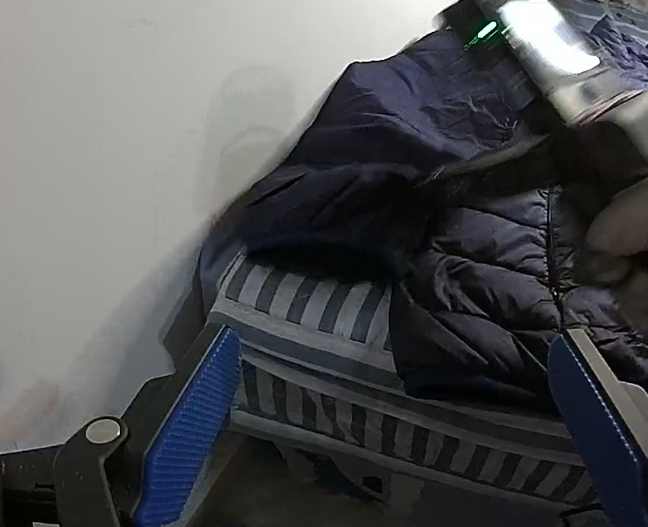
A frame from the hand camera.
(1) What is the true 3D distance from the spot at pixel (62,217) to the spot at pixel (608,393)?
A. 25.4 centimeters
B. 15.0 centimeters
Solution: A
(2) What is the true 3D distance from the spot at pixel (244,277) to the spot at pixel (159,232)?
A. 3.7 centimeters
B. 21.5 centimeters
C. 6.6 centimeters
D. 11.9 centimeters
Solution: C
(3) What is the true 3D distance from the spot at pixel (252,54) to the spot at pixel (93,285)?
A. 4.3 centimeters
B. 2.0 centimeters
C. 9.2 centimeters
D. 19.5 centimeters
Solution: D
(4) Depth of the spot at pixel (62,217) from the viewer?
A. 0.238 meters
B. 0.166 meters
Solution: A
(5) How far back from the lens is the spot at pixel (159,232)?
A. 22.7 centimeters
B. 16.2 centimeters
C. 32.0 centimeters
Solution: C
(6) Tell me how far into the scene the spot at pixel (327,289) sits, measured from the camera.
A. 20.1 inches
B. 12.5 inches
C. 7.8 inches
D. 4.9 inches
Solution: B
